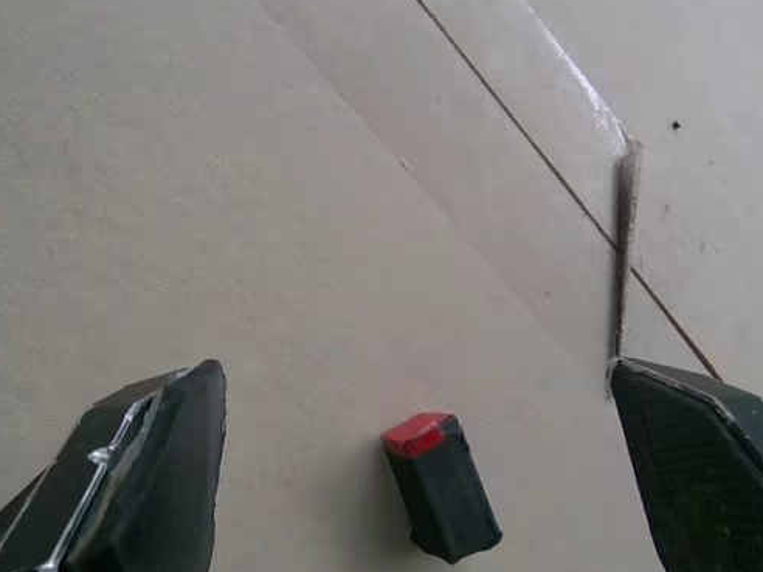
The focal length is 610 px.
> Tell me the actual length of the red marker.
3.4 centimetres
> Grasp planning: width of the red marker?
1.9 centimetres
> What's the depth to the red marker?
13.9 centimetres
